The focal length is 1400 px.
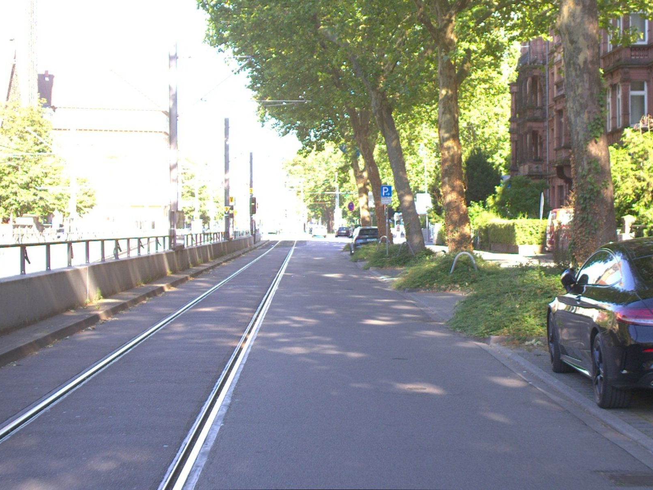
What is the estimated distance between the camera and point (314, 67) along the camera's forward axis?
60.6 metres

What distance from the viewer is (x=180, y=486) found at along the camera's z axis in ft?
27.2

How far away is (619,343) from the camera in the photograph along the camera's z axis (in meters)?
11.0

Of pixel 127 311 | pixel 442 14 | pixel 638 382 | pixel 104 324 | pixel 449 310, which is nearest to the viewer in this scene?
pixel 638 382

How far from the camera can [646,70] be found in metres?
63.2

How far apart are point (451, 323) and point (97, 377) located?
9.72m

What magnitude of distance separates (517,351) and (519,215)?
60.9 meters

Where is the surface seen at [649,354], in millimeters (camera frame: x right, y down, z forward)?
(2496, 840, 10826)

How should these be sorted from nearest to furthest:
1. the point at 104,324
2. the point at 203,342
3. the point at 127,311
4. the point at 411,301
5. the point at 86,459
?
the point at 86,459, the point at 203,342, the point at 104,324, the point at 127,311, the point at 411,301

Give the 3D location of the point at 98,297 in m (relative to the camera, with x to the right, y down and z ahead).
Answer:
(-3.98, 0.90, 24.43)

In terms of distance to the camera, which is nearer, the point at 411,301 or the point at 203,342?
the point at 203,342

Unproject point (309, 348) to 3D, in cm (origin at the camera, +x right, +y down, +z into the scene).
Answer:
(-21, 128, 1730)

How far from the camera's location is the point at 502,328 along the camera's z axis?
1827 centimetres

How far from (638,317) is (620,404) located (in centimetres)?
85

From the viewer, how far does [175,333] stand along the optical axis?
777 inches

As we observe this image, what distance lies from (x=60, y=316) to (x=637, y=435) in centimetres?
1194

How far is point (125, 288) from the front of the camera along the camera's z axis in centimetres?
2794

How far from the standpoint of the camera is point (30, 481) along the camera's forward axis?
8.30m

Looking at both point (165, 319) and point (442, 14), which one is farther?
point (442, 14)

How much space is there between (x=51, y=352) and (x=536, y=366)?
585cm

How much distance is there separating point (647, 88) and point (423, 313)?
4326 centimetres

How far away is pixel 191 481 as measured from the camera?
8377 millimetres

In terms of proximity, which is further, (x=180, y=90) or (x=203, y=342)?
(x=180, y=90)
